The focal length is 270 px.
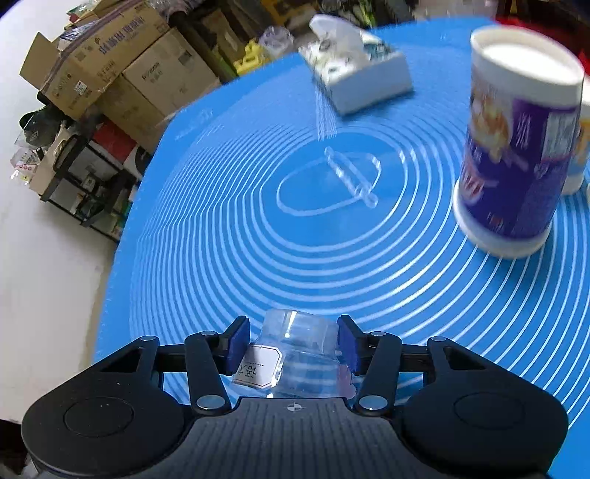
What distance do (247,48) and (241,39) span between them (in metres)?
0.124

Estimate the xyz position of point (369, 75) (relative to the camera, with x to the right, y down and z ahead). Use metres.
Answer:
(0.072, -0.177, 0.216)

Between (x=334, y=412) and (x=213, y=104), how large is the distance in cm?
51.2

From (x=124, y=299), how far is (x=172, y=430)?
324 mm

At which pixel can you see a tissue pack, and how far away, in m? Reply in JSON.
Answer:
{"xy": [361, 74], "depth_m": 0.215}

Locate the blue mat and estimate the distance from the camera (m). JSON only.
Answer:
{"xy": [221, 258], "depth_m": 0.250}

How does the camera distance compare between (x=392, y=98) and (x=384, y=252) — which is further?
(x=392, y=98)

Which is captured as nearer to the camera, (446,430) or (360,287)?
(446,430)

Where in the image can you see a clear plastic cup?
[295, 354]

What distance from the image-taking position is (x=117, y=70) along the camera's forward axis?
58.3 centimetres

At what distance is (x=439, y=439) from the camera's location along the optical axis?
40 millimetres

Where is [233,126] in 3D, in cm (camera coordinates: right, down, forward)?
(-8.5, -18.5, 34.9)

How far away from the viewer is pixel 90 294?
102.5cm

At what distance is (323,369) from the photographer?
0.121 meters

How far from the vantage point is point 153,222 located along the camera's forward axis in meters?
0.339

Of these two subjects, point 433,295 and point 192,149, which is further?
point 192,149

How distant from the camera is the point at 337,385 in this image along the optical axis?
4.75 inches

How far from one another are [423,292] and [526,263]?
2.99 inches

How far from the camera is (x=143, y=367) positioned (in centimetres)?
6.9

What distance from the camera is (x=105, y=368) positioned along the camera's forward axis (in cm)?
6.5
